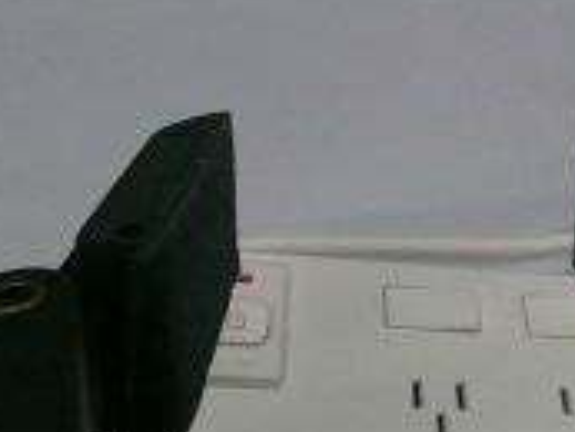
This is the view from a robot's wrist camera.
The real-world distance between the spot at 257,217 and the white power strip near 457,427 is approximately 103 millimetres.
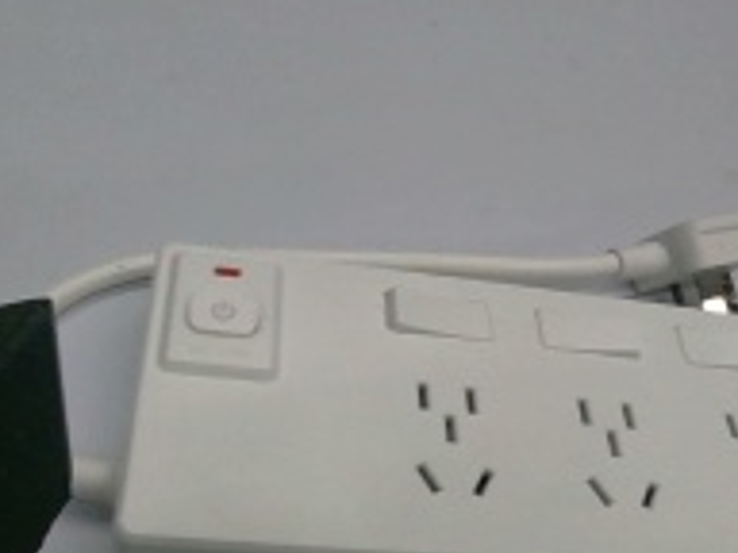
The real-world distance between the spot at 474,332 and the power strip near 451,432 is approximately 33 millimetres.
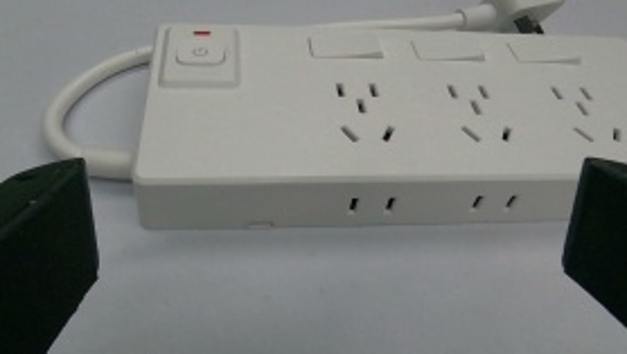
The real-world distance between the strip near 429,127 and the spot at 82,206 is approximately 124 millimetres.
